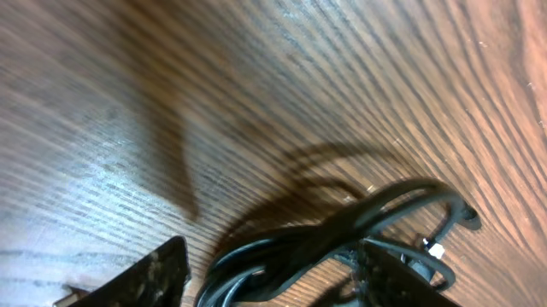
Who's closer to the camera, the spot at pixel <67, 207> or the spot at pixel <492, 275>? Use a full sentence.
=> When the spot at pixel <67, 207> and the spot at pixel <492, 275> are compared by distance to the camera, the closer is the spot at pixel <67, 207>.
Who's closer to the camera, the spot at pixel <475, 120> or the spot at pixel <345, 288>? Use a full sentence.
=> When the spot at pixel <475, 120> and the spot at pixel <345, 288> are compared by distance to the camera, the closer is the spot at pixel <475, 120>.
Who's closer to the camera, the spot at pixel <80, 285> or the spot at pixel <340, 283>? Use a full sentence.
=> When the spot at pixel <80, 285> and the spot at pixel <340, 283> are compared by distance to the camera, the closer is the spot at pixel <80, 285>.
If I'm looking through this camera, how far away is the spot at pixel <56, 188>? Use a full sentence.
=> The spot at pixel <56, 188> appears at a camera distance of 8.9 centimeters.
